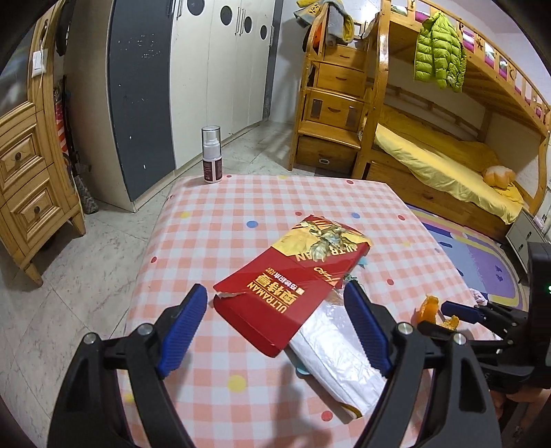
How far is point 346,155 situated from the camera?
4.301 ft

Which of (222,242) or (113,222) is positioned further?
(113,222)

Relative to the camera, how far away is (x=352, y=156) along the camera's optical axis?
130.0cm

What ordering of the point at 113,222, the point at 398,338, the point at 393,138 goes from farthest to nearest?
1. the point at 393,138
2. the point at 113,222
3. the point at 398,338

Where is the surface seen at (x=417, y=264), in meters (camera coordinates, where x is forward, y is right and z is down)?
(0.250, 0.203, 0.045)

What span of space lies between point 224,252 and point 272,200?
12.6 cm

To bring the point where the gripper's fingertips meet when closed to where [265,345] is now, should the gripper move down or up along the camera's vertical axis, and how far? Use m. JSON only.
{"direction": "down", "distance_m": 0.057}

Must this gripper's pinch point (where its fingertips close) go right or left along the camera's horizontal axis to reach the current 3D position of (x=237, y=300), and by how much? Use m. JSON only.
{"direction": "left", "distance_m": 0.032}

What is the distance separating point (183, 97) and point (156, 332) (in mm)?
1290

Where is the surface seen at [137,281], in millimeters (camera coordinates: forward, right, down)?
(205, -159, 57)

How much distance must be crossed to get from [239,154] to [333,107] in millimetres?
806

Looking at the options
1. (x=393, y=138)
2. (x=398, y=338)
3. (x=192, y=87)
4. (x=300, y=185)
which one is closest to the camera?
(x=398, y=338)

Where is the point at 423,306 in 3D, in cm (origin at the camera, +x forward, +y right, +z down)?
(17.5, 15.8, 7.9)

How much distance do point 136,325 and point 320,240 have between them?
8.60 inches

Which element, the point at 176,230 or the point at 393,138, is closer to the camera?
the point at 176,230

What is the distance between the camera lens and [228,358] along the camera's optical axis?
150 millimetres

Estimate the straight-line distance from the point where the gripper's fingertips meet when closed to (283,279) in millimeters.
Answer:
66

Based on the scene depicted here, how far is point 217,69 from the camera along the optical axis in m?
1.107

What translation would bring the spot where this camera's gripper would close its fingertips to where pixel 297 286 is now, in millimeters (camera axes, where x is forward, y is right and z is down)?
(60, 21, 15)

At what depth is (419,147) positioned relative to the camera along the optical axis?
3.900 feet

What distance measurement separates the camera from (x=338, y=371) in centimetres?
13.0

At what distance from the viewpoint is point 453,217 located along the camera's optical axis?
1.164 meters

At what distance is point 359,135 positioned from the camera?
1.284m

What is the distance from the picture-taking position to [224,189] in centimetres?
34.0

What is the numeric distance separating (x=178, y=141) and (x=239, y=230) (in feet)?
3.637

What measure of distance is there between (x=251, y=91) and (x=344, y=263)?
2.080 metres

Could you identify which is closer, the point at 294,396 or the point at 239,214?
the point at 294,396
